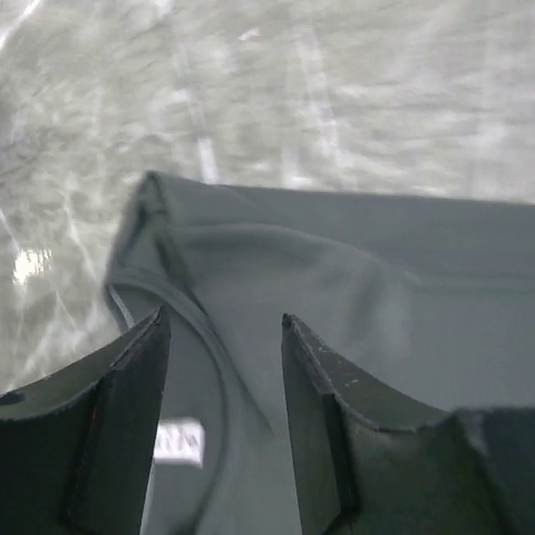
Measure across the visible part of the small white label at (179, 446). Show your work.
Physical size: about 2.7 cm
Edge pixels: (178, 462), (181, 419)
Apparent size = sqrt((181 - 178)^2 + (462 - 419)^2) = 43 px
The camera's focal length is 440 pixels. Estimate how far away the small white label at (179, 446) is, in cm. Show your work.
Distance from the camera = focal length * physical size / apparent size = 440 * 2.7 / 43 = 27.6 cm
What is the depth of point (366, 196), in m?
0.336
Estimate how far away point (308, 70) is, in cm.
31.8
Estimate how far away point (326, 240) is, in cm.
32.1
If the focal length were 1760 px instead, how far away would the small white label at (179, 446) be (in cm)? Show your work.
Distance from the camera = focal length * physical size / apparent size = 1760 * 2.7 / 43 = 110.5 cm
